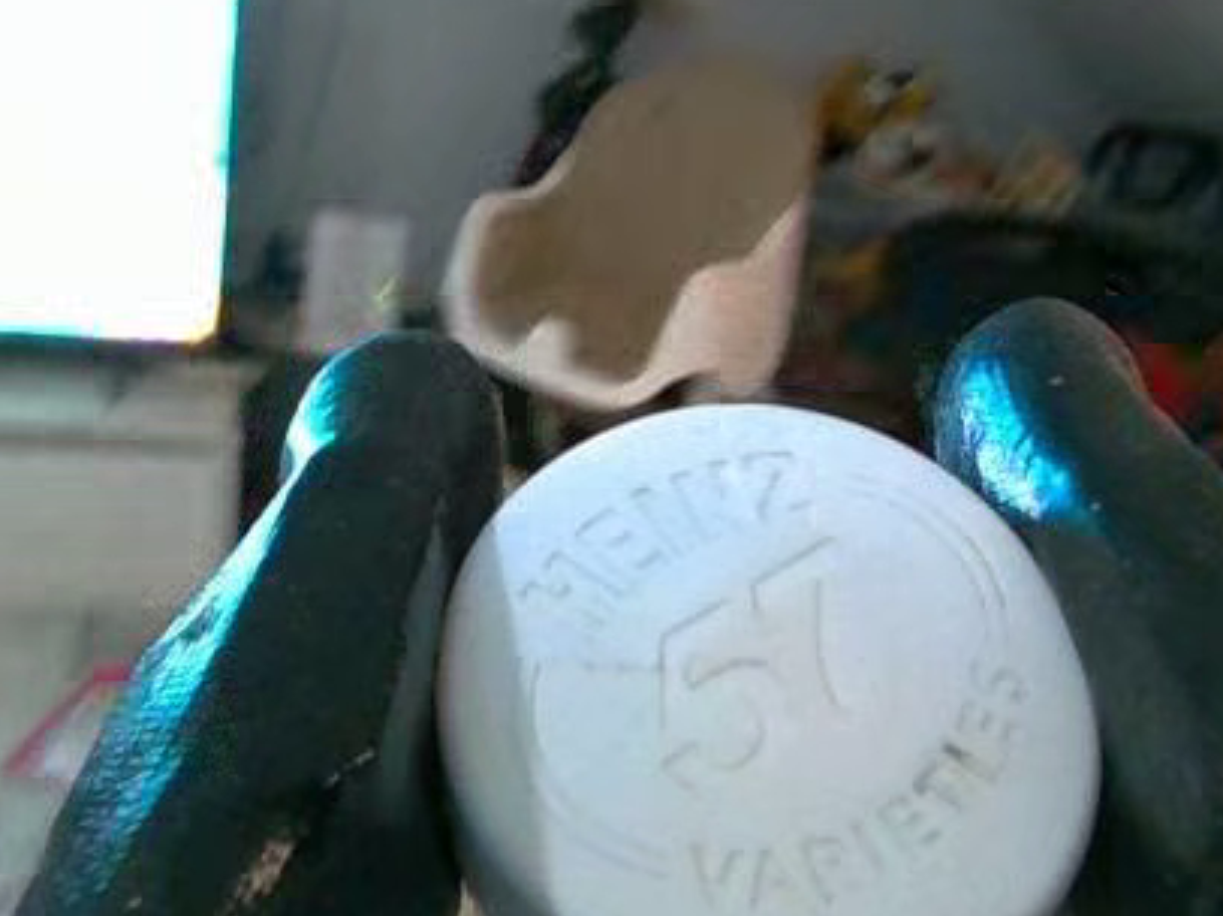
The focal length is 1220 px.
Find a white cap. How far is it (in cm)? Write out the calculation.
Location: (775, 748)
Opposite edges: (444, 736), (1094, 736)
Size in the image = 1094 - 444 = 650 px
Real size ≈ 3.6 cm
Distance = focal length · real size / size in the image = 1220 · 3.6 / 650 = 6.8 cm
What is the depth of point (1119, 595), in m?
0.065
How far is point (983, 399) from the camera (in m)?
0.082
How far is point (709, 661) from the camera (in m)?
0.067
